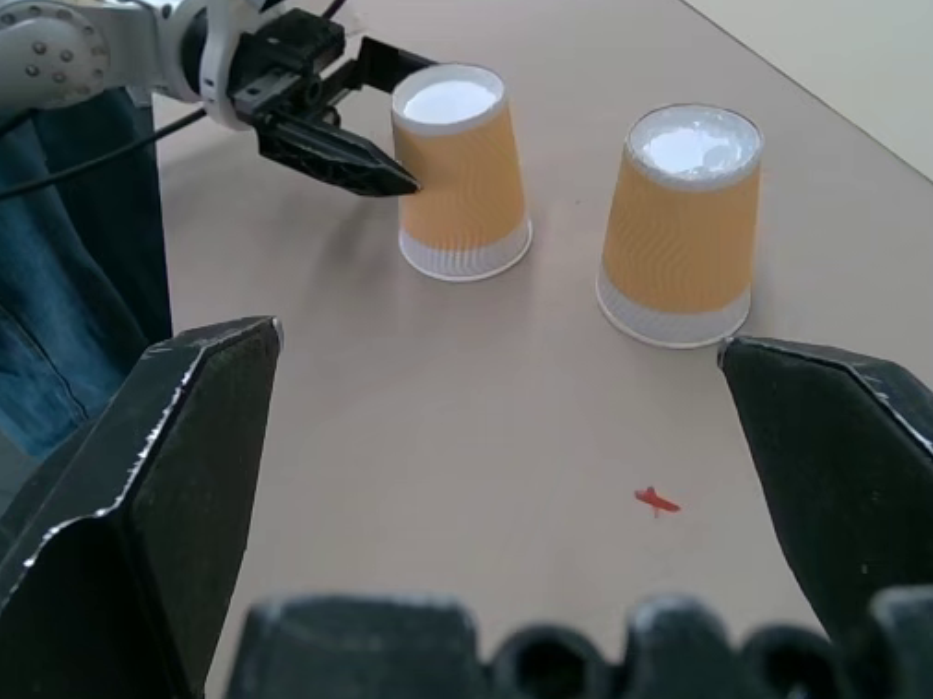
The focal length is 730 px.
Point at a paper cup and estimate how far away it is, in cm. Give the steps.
Pixel: (463, 225)
Edge pixels: (455, 66), (469, 281)
Apparent size = √((469 - 455)² + (281 - 66)²) = 215 px
Actual size ≈ 10.4 cm
Distance from the camera = focal length · actual size / apparent size = 730 · 10.4 / 215 = 35.3 cm
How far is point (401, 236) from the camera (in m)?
0.385
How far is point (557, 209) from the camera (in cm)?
39.9
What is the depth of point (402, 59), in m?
0.394
